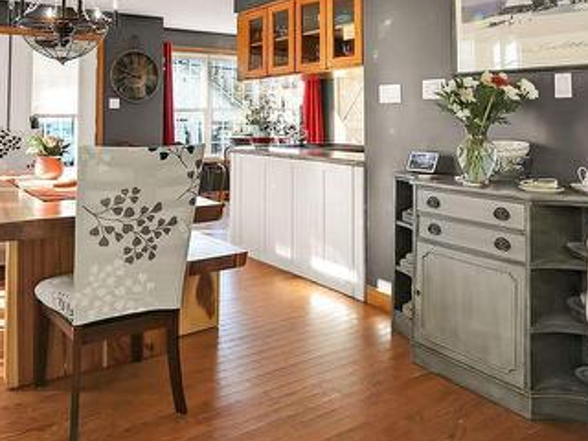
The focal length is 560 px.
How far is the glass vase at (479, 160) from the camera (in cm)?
252.3
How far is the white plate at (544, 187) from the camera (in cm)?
231.7
